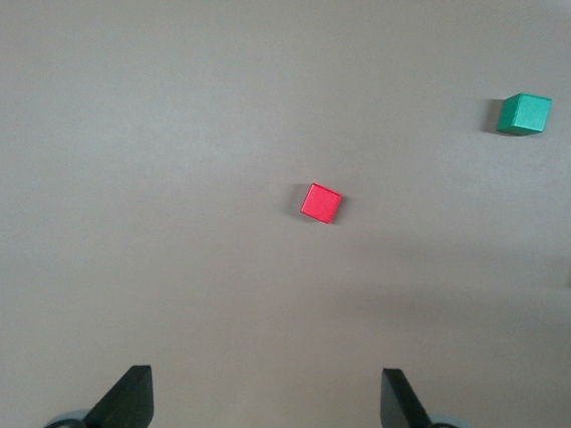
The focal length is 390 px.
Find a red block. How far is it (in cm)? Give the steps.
Location: (321, 203)
Edges: (306, 197), (335, 209)
Size in the image = √((335 − 306)² + (209 − 197)²) = 31 px
Physical size ≈ 4.9 cm
Distance = focal length × physical size ÷ size in the image = 390 × 4.9 ÷ 31 = 61.6 cm
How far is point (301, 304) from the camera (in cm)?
68.3
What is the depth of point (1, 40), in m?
0.634
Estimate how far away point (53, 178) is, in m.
0.666
